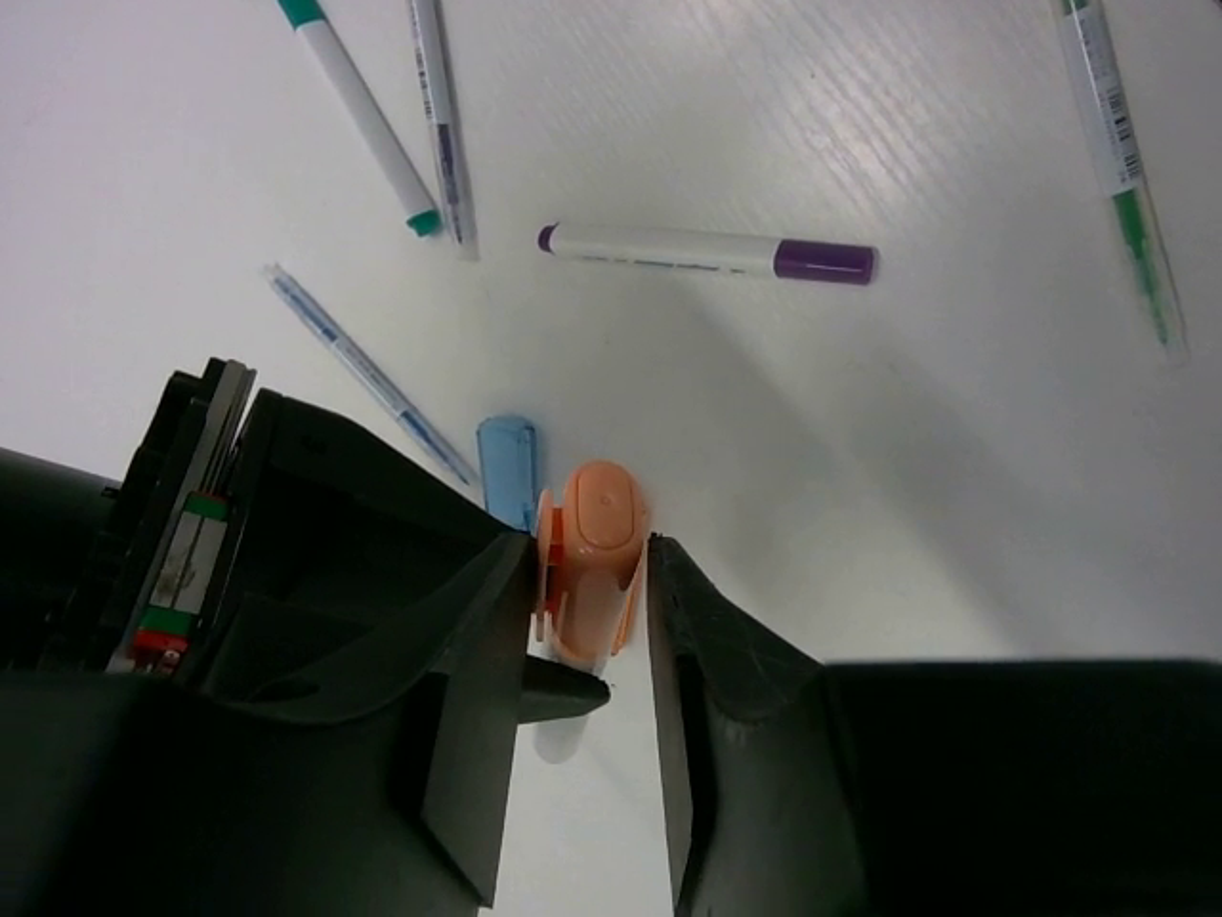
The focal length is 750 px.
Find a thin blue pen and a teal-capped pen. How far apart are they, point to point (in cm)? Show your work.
Thin blue pen: at (291, 291), depth ≈ 36.6 cm
Teal-capped pen: at (417, 214), depth ≈ 30.9 cm
Gap in the image plane ≈ 8.0 cm
Depth gap = 36.6 - 30.9 = 5.7 cm
Straight-line distance = √(gap in the image plane² + depth gap²) = √(8.0² + 5.7²) = 9.8 cm
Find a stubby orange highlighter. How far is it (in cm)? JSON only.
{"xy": [592, 535], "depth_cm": 12.9}
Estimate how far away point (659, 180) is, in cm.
26.5
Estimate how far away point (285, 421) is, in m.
0.16
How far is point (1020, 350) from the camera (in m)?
0.23
